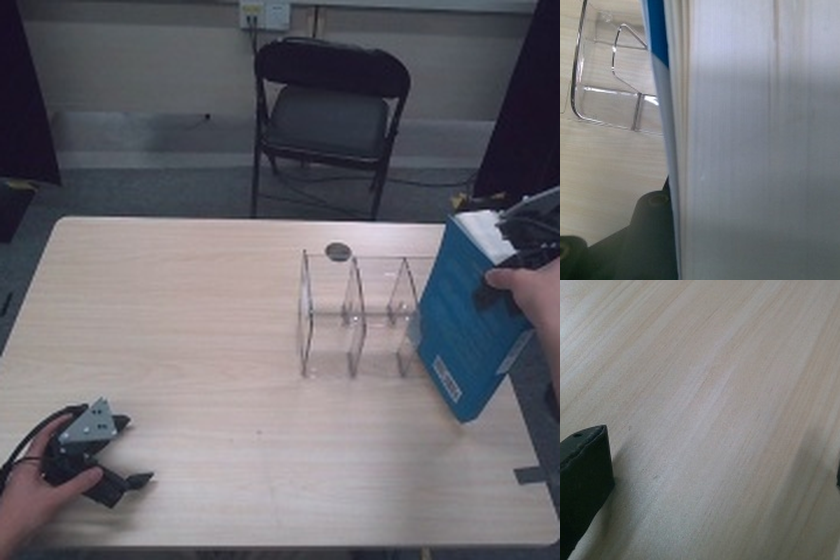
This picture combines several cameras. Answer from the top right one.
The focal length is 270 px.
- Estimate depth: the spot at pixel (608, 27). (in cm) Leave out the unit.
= 34.2
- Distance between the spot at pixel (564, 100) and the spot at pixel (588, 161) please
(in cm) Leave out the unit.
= 8.3
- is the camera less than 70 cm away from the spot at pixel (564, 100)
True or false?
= True.
